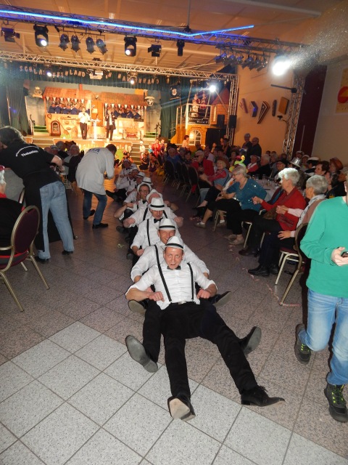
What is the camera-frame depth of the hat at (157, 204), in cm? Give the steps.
Opposite edges: (148, 205), (165, 205)
Physical size across the view ≈ 20.7 cm
Apparent size = 165 - 148 = 17 px
Focal length ≈ 310 px
Depth = focal length · physical size / apparent size = 310 · 20.7 / 17 = 377.5 cm
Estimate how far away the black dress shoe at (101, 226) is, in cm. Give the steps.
Opposite edges: (92, 226), (108, 225)
Physical size across the view ≈ 27.9 cm
Apparent size = √((108 - 92)² + (226 - 225)²) = 16 px
Depth = focal length · physical size / apparent size = 310 · 27.9 / 16 = 540.6 cm
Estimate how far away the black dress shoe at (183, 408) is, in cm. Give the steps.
Opposite edges: (168, 408), (193, 408)
Physical size across the view ≈ 14.3 cm
Apparent size = 193 - 168 = 25 px
Depth = focal length · physical size / apparent size = 310 · 14.3 / 25 = 177.3 cm
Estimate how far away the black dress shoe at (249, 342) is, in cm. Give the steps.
Opposite edges: (241, 349), (261, 330)
Physical size across the view ≈ 20.9 cm
Apparent size = √((261 - 241)² + (349 - 330)²) = 28 px
Depth = focal length · physical size / apparent size = 310 · 20.9 / 28 = 231.4 cm
